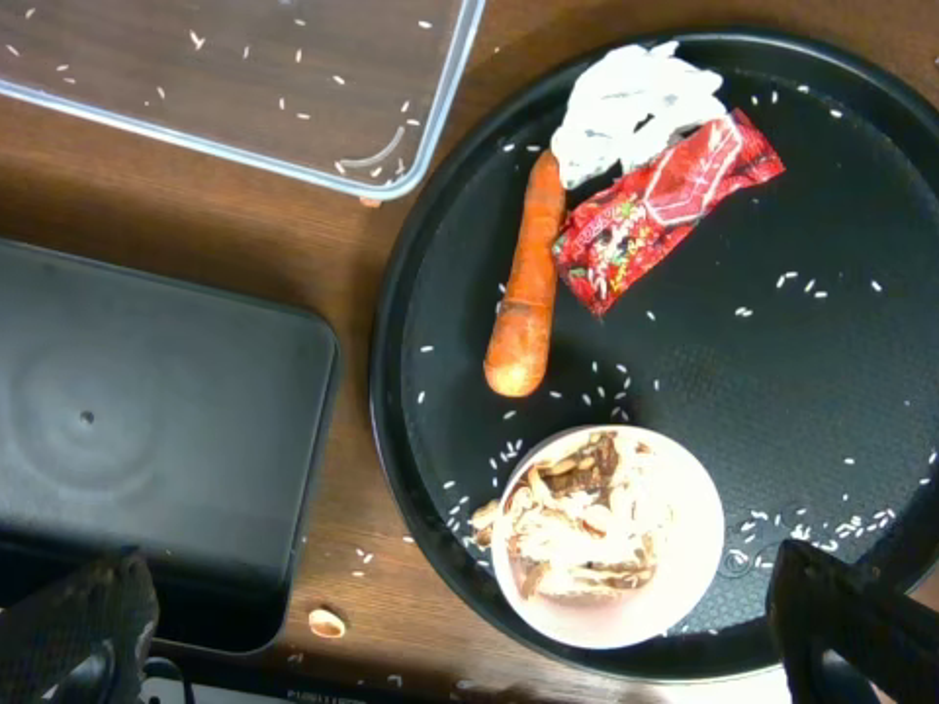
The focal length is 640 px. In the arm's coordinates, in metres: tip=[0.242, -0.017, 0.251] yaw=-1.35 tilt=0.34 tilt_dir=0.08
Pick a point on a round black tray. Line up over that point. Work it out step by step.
Round black tray: at (857, 392)
Where the gripper would land: (441, 358)
Error right in the image ≈ 0.243 m
Error up in the image ≈ -0.019 m
Image right, in the arm's axes = (cos(yaw), sin(yaw)) = (cos(-1.35), sin(-1.35)) = (0.219, -0.976)
Image up, in the arm's axes = (-sin(yaw), cos(yaw)) = (0.976, 0.219)
Move = error right × image right + error up × image up = 0.243 × (0.219, -0.976) + (-0.019) × (0.976, 0.219) = (0.035, -0.241) m
New position = tip + move = (0.242, -0.017) + (0.035, -0.241) = (0.277, -0.258) m
Distance to move = √(0.035² + (-0.241)²) = 0.244 m
Lined up to begin with (within 0.02 m)? 0.244 ≥ 0.02, so no
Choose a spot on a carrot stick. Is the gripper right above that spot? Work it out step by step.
Carrot stick: at (521, 315)
Where the gripper would land: (441, 358)
Error right in the image ≈ 0.041 m
Error up in the image ≈ 0.026 m
Image right, in the arm's axes = (cos(yaw), sin(yaw)) = (cos(-1.35), sin(-1.35)) = (0.219, -0.976)
Image up, in the arm's axes = (-sin(yaw), cos(yaw)) = (0.976, 0.219)
Move = error right × image right + error up × image up = 0.041 × (0.219, -0.976) + 0.026 × (0.976, 0.219) = (0.034, -0.034) m
New position = tip + move = (0.242, -0.017) + (0.034, -0.034) = (0.276, -0.051) m
Distance to move = √(0.034² + (-0.034)²) = 0.048 m
Lined up (within 0.02 m)? 0.048 ≥ 0.02, so no
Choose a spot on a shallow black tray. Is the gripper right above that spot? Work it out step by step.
Shallow black tray: at (75, 433)
Where the gripper would land: (441, 358)
Error right in the image ≈ -0.203 m
Error up in the image ≈ -0.043 m
Image right, in the arm's axes = (cos(yaw), sin(yaw)) = (cos(-1.35), sin(-1.35)) = (0.219, -0.976)
Image up, in the arm's axes = (-sin(yaw), cos(yaw)) = (0.976, 0.219)
Move = error right × image right + error up × image up = -0.203 × (0.219, -0.976) + (-0.043) × (0.976, 0.219) = (-0.086, 0.189) m
New position = tip + move = (0.242, -0.017) + (-0.086, 0.189) = (0.156, 0.172) m
Distance to move = √((-0.086)² + 0.189²) = 0.208 m
Lined up (within 0.02 m)? 0.208 ≥ 0.02, so no
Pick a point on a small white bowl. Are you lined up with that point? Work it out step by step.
Small white bowl: at (691, 489)
Where the gripper would land: (441, 358)
Error right in the image ≈ 0.131 m
Error up in the image ≈ -0.064 m
Image right, in the arm's axes = (cos(yaw), sin(yaw)) = (cos(-1.35), sin(-1.35)) = (0.219, -0.976)
Image up, in the arm's axes = (-sin(yaw), cos(yaw)) = (0.976, 0.219)
Move = error right × image right + error up × image up = 0.131 × (0.219, -0.976) + (-0.064) × (0.976, 0.219) = (-0.034, -0.142) m
New position = tip + move = (0.242, -0.017) + (-0.034, -0.142) = (0.208, -0.159) m
Distance to move = √((-0.034)² + (-0.142)²) = 0.146 m
Lined up (within 0.02 m)? 0.146 ≥ 0.02, so no
